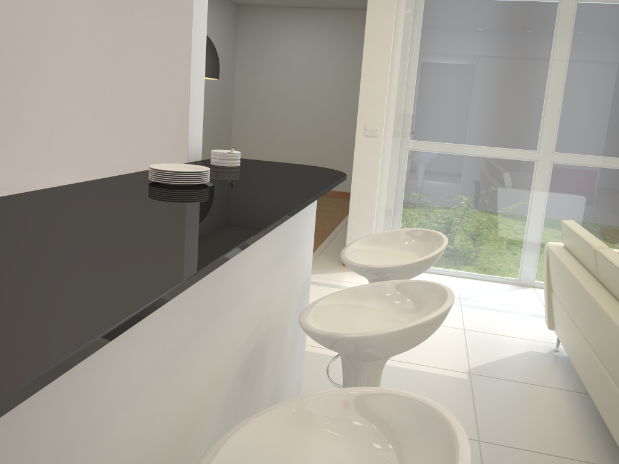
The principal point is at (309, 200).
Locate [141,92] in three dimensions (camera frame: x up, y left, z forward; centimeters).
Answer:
(51, 78, 250)

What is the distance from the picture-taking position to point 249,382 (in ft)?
5.52

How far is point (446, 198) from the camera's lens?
5120mm

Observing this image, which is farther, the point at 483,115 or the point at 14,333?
the point at 483,115

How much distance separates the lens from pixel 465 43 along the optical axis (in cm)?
487

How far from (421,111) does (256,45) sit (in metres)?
5.17

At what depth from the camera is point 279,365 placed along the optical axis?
2.05 metres

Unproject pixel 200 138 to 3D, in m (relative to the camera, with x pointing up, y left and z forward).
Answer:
(0.30, 0.53, 2.62)

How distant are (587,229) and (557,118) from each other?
41.2 inches

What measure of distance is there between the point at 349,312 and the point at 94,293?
3.28 feet

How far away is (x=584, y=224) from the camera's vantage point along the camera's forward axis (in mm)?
4875

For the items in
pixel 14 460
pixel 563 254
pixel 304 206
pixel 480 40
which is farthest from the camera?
pixel 480 40

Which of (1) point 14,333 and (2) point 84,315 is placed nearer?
(1) point 14,333

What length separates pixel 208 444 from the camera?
1383 mm

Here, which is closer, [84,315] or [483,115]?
[84,315]

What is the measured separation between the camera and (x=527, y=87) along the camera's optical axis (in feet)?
15.8

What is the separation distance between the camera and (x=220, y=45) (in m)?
8.84

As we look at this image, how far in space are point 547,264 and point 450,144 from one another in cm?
178

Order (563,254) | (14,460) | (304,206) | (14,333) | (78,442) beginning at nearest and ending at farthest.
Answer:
1. (14,333)
2. (14,460)
3. (78,442)
4. (304,206)
5. (563,254)

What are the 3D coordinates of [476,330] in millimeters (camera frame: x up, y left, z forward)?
(-949, -1222, 3912)

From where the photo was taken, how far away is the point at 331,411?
106cm

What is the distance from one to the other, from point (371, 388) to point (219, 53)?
8422mm

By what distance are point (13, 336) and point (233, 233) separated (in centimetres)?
61
